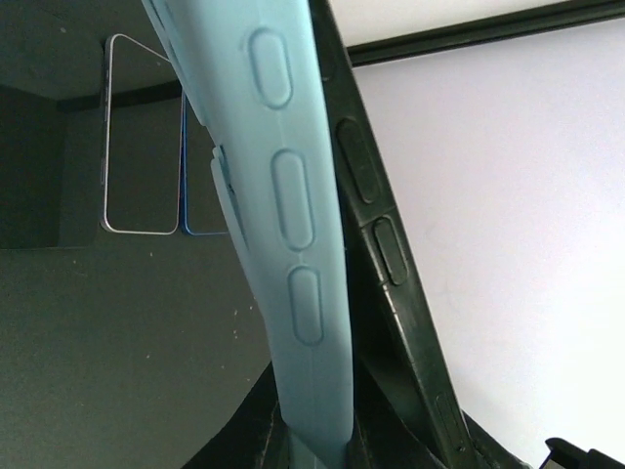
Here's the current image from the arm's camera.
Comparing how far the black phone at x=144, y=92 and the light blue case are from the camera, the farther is the black phone.
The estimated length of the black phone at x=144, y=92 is 0.148 meters.
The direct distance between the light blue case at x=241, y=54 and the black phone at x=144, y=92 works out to 0.299 meters.
